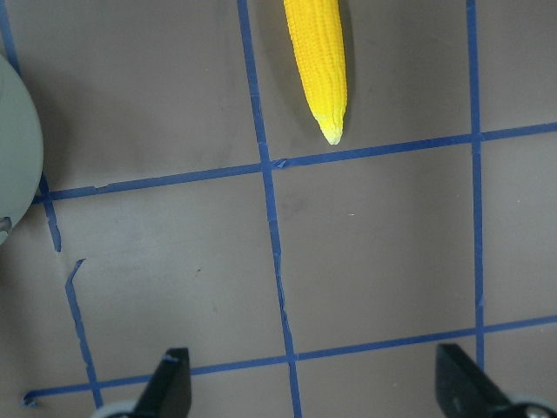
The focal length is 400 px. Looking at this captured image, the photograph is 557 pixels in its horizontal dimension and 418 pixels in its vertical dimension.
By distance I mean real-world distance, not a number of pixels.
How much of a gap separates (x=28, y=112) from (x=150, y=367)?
316 mm

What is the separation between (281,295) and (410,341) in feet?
0.569

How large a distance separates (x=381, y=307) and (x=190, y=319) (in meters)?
0.231

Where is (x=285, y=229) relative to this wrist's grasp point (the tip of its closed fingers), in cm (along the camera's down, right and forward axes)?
(-3.6, -0.5, 30.4)

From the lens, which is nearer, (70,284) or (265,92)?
(265,92)

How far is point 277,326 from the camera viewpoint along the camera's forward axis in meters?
0.490

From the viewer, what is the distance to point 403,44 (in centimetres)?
42.6

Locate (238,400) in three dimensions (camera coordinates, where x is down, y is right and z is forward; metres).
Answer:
(0.240, -0.052, 0.510)

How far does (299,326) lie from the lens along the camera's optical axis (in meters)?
0.491

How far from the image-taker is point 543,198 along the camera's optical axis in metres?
0.470

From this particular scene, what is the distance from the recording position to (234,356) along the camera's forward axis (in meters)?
0.496

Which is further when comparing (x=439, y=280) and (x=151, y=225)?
(x=439, y=280)

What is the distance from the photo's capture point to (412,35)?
1.392 ft

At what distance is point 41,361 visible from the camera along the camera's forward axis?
0.486 metres

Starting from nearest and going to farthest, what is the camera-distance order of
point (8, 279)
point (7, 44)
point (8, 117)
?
point (8, 117)
point (7, 44)
point (8, 279)

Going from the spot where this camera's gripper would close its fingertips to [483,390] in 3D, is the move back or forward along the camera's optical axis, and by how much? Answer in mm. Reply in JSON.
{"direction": "back", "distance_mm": 47}

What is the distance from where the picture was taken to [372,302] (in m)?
0.489

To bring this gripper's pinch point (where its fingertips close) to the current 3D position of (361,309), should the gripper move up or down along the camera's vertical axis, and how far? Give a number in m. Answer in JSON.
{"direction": "down", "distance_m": 0.062}

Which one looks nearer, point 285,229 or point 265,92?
point 265,92

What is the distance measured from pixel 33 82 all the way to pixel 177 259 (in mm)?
239

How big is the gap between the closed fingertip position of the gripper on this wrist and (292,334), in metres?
0.346

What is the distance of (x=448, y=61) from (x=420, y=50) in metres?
0.033

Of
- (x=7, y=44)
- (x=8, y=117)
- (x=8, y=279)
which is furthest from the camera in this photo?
(x=8, y=279)

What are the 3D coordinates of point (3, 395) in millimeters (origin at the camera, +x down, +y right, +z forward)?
(228, -340, 494)

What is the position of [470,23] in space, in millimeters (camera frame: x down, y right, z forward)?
(-197, 201, 424)

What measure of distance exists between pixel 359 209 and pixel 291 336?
17.6cm

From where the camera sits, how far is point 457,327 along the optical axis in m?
0.502
